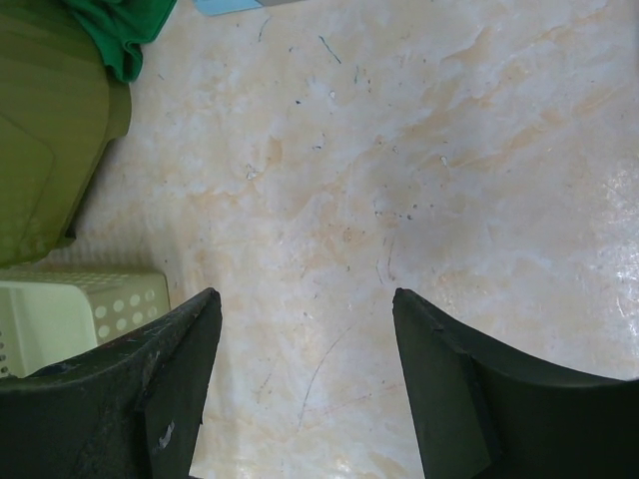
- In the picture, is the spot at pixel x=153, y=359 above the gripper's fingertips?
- No
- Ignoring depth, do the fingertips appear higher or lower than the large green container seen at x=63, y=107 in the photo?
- Lower
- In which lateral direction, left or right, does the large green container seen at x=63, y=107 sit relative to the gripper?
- Left
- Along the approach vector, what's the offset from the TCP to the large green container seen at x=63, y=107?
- About 176 mm
